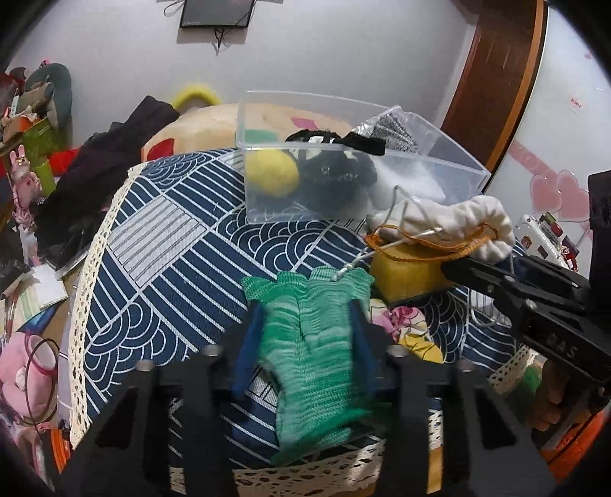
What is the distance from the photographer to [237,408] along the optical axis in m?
0.099

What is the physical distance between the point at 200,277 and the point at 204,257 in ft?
0.057

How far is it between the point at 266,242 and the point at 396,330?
0.369 feet

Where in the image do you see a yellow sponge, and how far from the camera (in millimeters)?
[408,275], 134 millimeters

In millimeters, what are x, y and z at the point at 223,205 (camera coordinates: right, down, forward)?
(-72, -36, 194)

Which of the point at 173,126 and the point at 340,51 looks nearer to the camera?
the point at 173,126

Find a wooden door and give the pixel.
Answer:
[492, 76]

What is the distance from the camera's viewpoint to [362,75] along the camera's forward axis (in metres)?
1.354

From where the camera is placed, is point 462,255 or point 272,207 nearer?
point 462,255

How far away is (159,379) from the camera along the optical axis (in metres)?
0.060

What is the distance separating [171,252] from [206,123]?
462mm

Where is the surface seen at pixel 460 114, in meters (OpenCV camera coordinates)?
(1.427, -1.224, 1.570)

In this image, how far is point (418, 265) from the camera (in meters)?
0.133

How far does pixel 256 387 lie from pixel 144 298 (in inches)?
3.66

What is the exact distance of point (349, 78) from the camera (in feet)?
4.442

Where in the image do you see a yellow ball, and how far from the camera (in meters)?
(271, 172), 0.150 meters

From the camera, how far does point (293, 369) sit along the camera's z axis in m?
0.098

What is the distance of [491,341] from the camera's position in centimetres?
14.5

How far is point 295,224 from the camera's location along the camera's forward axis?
0.195m

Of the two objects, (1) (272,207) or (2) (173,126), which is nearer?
(1) (272,207)

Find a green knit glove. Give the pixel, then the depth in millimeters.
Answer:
(317, 344), 104 millimeters
